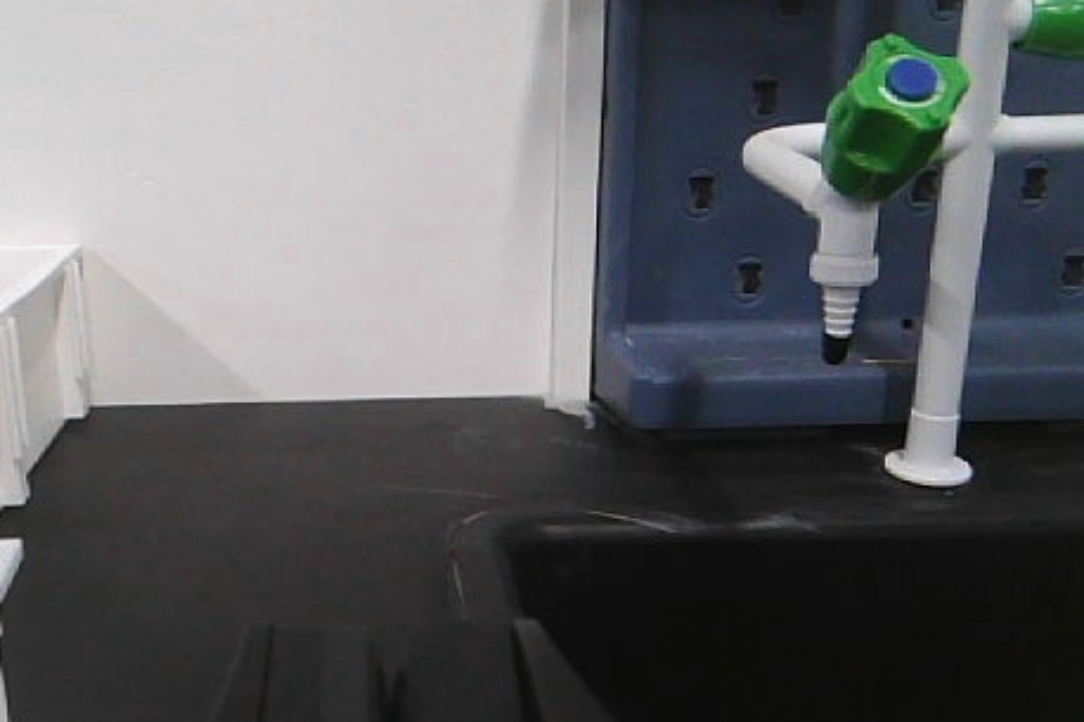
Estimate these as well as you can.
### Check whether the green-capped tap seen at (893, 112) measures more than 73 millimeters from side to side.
No.

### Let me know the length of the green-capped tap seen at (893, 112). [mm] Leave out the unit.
55

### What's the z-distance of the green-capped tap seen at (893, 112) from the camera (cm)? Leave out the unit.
40

